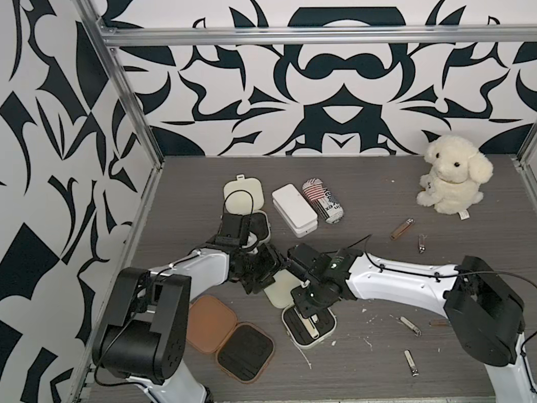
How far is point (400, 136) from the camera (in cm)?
121.4
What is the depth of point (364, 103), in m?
1.128
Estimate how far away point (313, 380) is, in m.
0.824
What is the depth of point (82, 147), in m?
0.898
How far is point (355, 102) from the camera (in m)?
1.123
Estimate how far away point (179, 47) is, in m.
0.978
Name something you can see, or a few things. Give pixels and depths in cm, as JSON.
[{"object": "small clipper", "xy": [416, 330], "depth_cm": 87.8}, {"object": "white rectangular box", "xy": [287, 199], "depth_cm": 106.7}, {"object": "flag pattern can", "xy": [314, 189], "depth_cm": 109.8}, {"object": "white plush dog", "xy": [457, 171], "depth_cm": 96.1}]
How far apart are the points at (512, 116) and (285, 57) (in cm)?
69.4
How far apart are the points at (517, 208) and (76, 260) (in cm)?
115.6
